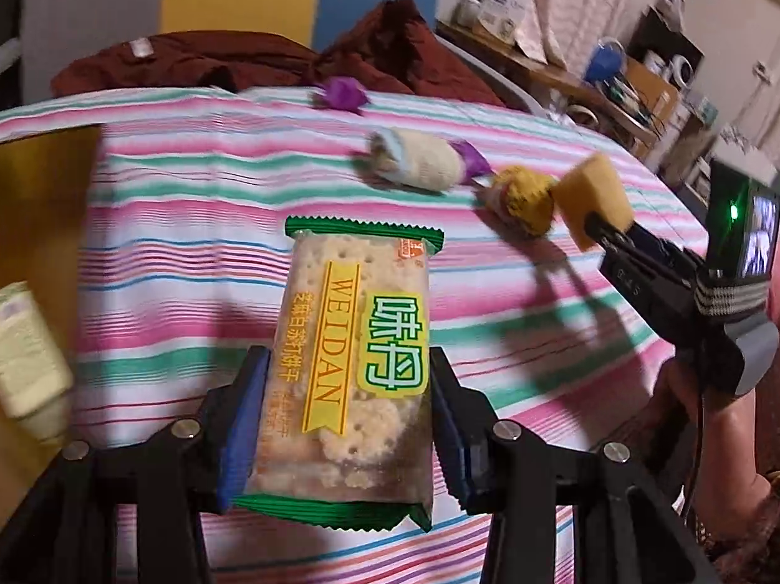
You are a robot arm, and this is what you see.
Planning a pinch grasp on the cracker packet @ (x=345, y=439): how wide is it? ~0.045 m
